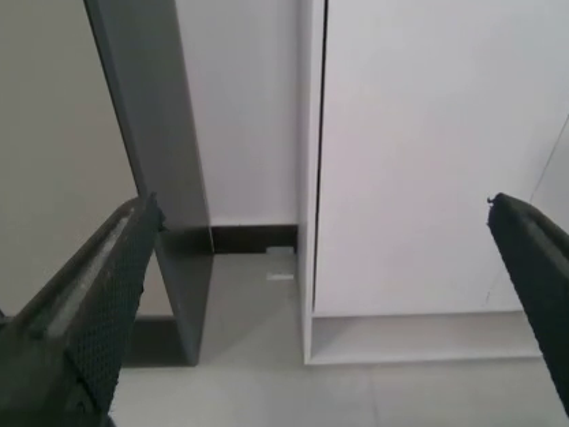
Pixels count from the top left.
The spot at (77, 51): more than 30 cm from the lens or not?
yes
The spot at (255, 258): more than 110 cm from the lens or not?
no
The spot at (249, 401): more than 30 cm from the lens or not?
yes
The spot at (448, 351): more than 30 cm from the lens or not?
yes
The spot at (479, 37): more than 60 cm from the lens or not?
no
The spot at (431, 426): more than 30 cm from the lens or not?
yes
